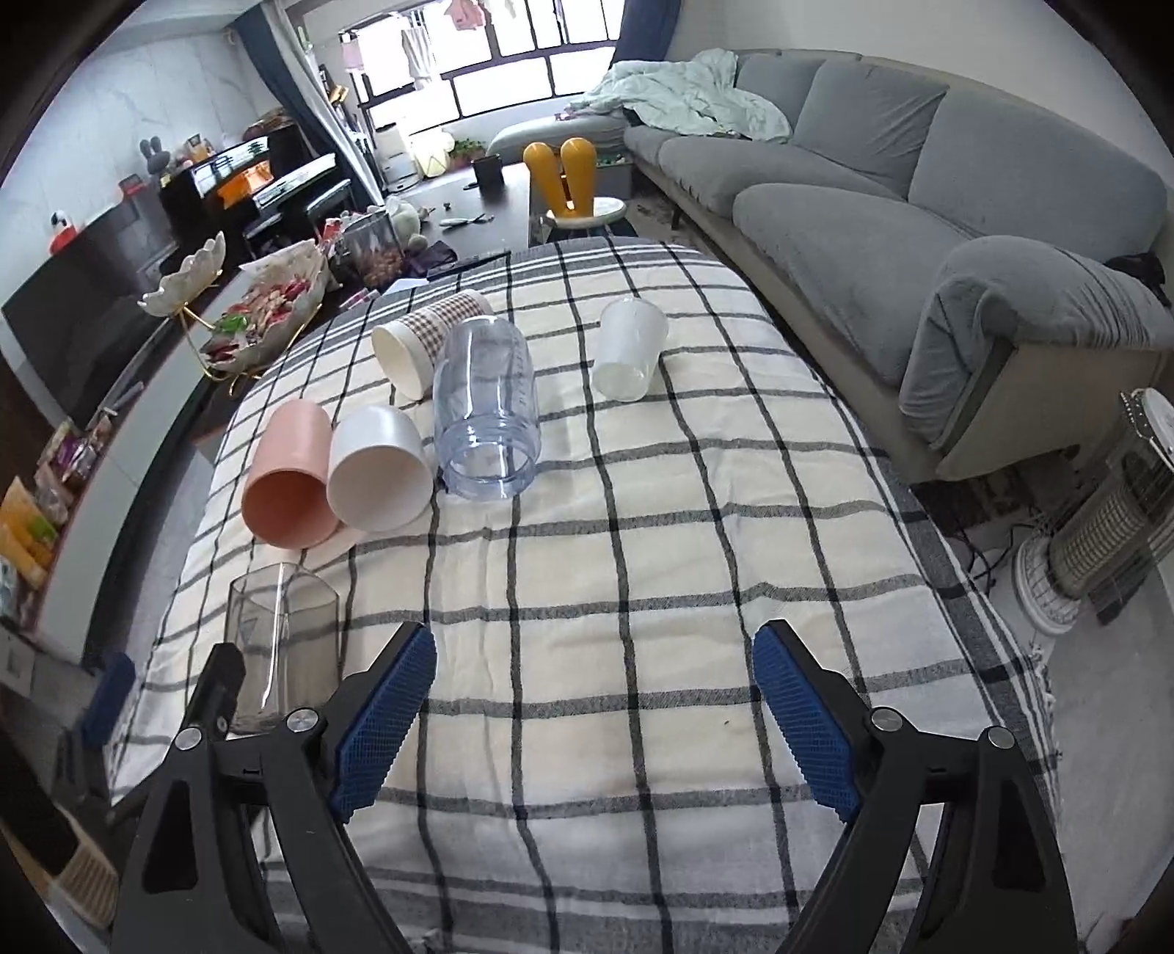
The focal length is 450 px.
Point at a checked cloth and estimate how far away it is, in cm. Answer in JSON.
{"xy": [661, 588], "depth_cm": 23.2}
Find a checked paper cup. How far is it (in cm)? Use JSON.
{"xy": [430, 342], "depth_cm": 32.0}
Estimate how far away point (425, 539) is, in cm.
27.1
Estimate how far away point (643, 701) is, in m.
0.200
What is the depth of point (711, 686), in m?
0.199
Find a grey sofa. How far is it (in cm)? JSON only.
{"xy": [881, 191], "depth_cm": 87.7}
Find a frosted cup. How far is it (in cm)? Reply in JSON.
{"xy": [628, 349], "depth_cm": 29.2}
